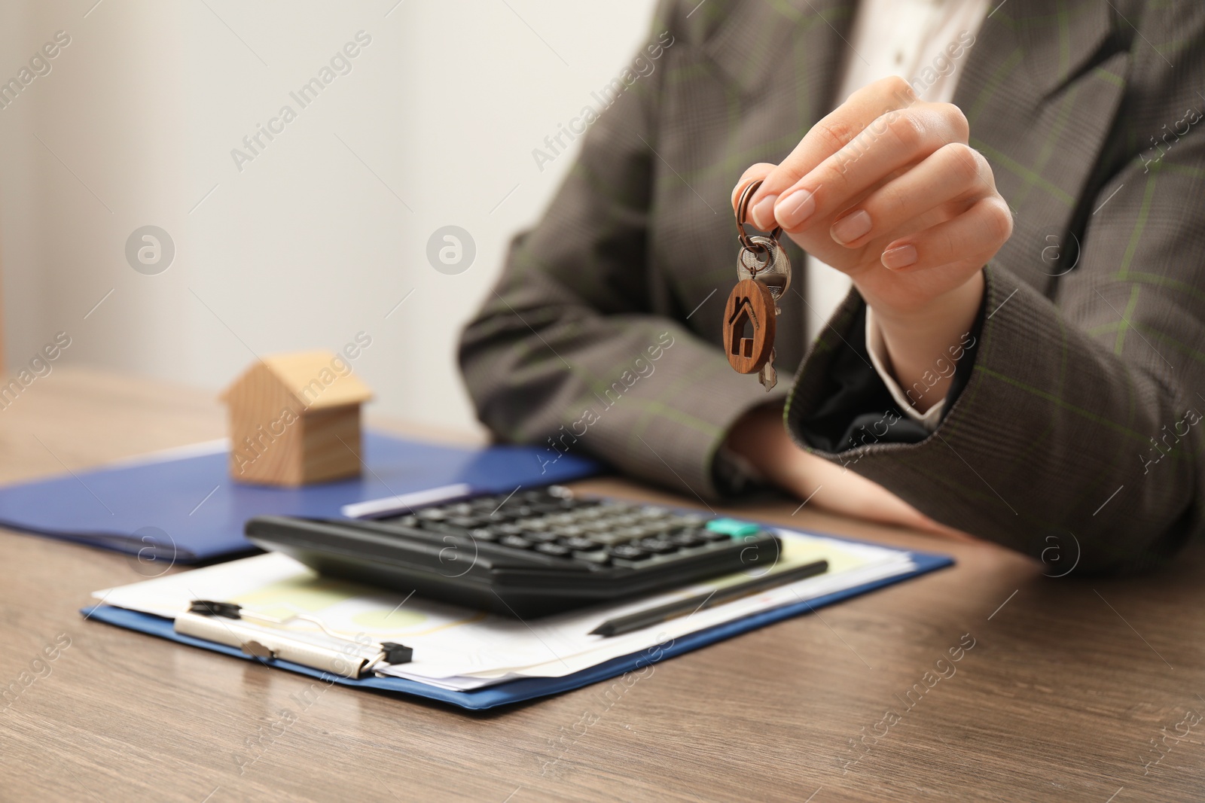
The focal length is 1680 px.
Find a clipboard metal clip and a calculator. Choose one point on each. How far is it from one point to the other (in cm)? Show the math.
Clipboard metal clip: at (286, 640), depth ≈ 54.0 cm
Calculator: at (524, 550), depth ≈ 59.3 cm
Offset in the image plane ≈ 7.8 cm
Depth offset = 59.3 − 54.0 = 5.3 cm
Total distance = √(offset in the image plane² + depth offset²) = √(7.8² + 5.3²) = 9.4 cm
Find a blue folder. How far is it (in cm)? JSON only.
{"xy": [527, 686], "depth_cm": 51.8}
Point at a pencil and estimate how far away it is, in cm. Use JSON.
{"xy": [708, 600], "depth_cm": 59.8}
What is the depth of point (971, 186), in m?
0.505
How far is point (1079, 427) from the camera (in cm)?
61.2
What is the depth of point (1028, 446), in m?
0.602
